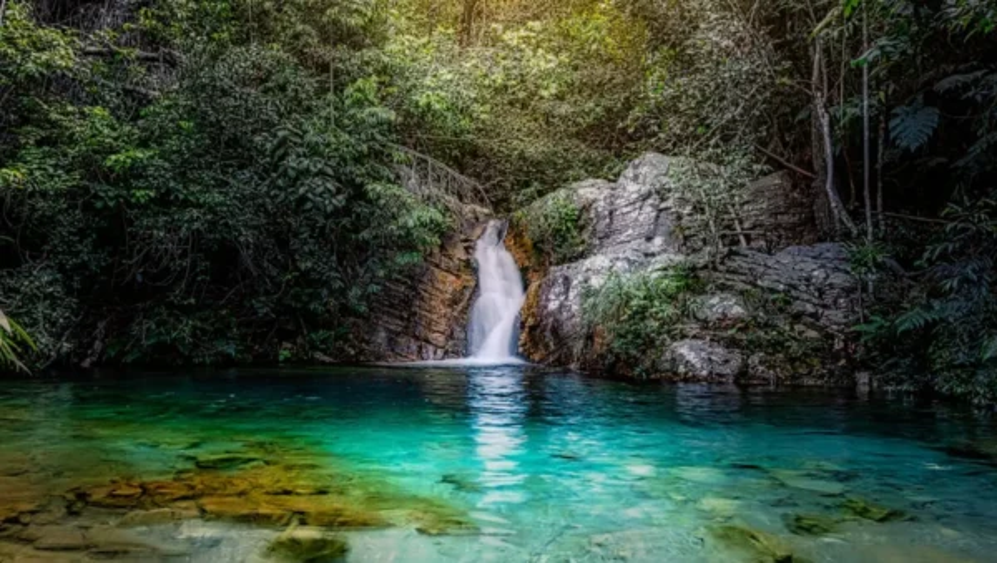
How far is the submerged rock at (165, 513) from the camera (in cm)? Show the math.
Edges: (119, 522), (200, 509)
True span: about 39.8 cm
Span in the image = sqrt((200 - 119)^2 + (522 - 509)^2) = 82 px
Focal length: about 650 px
Distance = focal length * true span / span in the image = 650 * 39.8 / 82 = 315.5 cm
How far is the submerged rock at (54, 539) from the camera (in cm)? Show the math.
Edges: (26, 537), (86, 537)
True span: about 26.1 cm
Span in the image = 86 - 26 = 60 px
Distance = focal length * true span / span in the image = 650 * 26.1 / 60 = 282.8 cm
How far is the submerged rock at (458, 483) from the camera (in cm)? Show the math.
Edges: (441, 475), (481, 491)
True span: about 25.7 cm
Span in the image = sqrt((481 - 441)^2 + (491 - 475)^2) = 43 px
Distance = focal length * true span / span in the image = 650 * 25.7 / 43 = 388.5 cm
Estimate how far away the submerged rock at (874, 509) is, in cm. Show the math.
Edges: (844, 500), (906, 517)
True span: about 33.5 cm
Span in the image = sqrt((906 - 844)^2 + (517 - 500)^2) = 64 px
Distance = focal length * true span / span in the image = 650 * 33.5 / 64 = 340.2 cm
